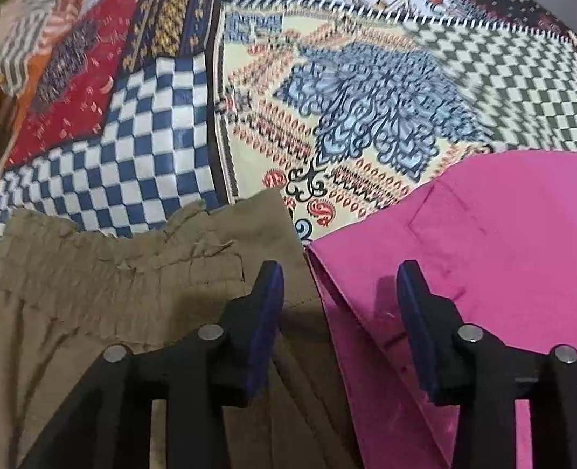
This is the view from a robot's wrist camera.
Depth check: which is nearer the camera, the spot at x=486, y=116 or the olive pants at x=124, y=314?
The olive pants at x=124, y=314.

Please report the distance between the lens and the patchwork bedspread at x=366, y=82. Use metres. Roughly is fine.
0.19 m.

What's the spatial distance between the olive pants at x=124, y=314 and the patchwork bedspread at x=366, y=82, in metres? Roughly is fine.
0.20 m.

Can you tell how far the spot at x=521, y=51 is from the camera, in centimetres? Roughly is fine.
25 cm.

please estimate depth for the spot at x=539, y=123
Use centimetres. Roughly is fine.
23 cm.

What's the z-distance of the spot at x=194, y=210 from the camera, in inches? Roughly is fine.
7 in.

